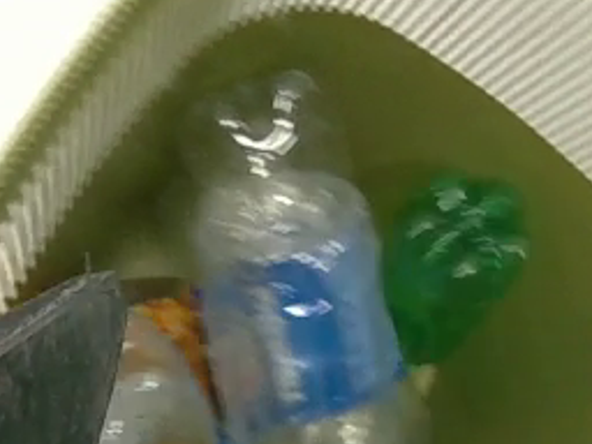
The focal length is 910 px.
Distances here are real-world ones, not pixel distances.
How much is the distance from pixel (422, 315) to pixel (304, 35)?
15.0 cm
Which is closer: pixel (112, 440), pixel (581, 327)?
Pixel (112, 440)
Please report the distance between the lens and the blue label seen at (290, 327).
36.8 cm
